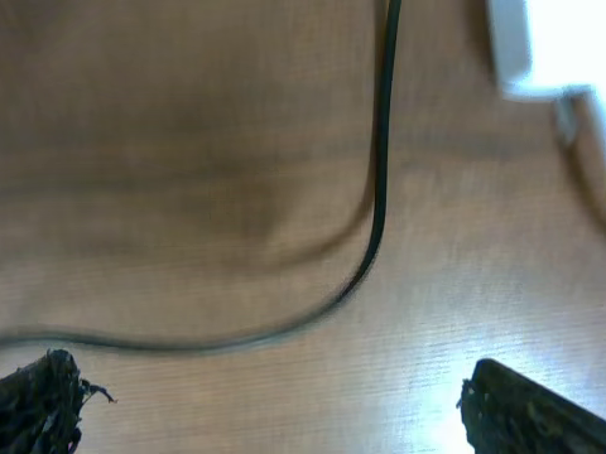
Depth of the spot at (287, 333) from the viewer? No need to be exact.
18 cm
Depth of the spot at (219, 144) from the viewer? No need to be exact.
17 cm
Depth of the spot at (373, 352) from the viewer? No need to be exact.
18 cm
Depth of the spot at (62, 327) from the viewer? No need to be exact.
17 cm
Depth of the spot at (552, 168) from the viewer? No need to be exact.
18 cm
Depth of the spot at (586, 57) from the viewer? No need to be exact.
15 cm
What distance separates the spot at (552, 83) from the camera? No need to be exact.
16 cm
